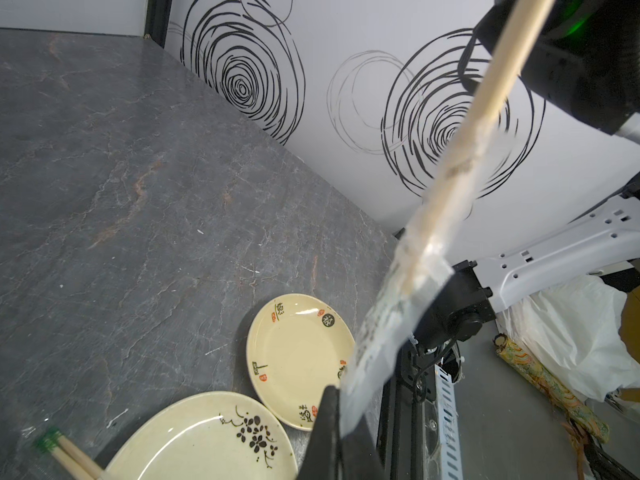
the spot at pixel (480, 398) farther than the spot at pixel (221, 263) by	9.5 centimeters
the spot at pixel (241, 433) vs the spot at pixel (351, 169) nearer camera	the spot at pixel (241, 433)
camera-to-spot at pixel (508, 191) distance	58.3 centimeters
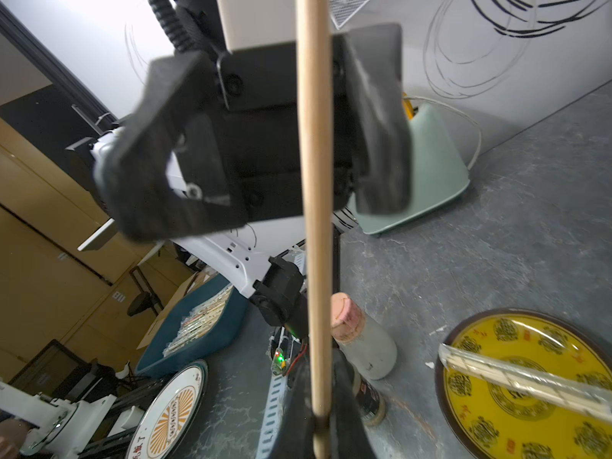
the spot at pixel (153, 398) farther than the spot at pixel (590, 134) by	30.1 centimeters
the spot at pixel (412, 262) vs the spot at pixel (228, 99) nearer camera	the spot at pixel (228, 99)
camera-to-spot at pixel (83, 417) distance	73.6 centimeters
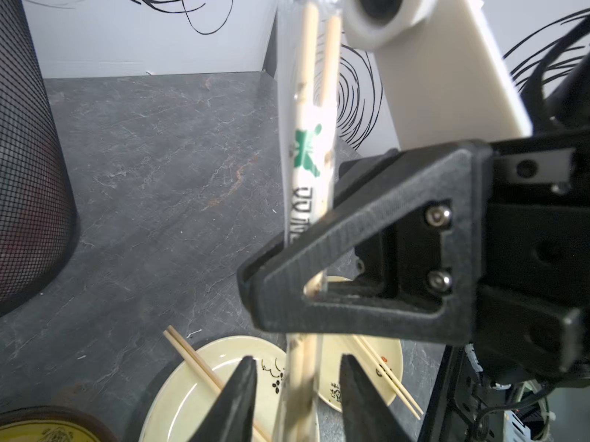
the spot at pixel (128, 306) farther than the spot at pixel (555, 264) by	17.9 centimeters
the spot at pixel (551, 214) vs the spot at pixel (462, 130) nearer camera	the spot at pixel (551, 214)
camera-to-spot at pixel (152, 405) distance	19.8 centimeters
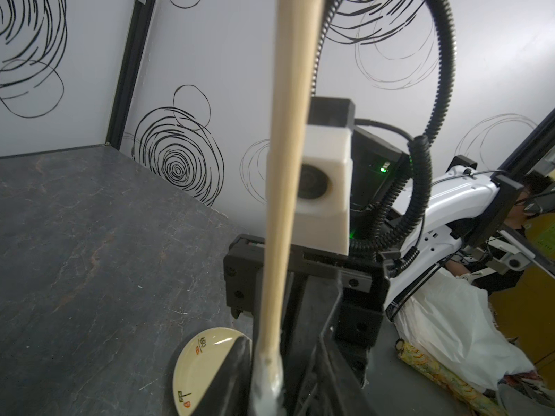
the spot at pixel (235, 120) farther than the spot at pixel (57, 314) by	35.4 centimeters
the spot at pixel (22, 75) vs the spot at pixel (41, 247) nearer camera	the spot at pixel (41, 247)
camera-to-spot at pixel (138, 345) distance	33.8 centimeters
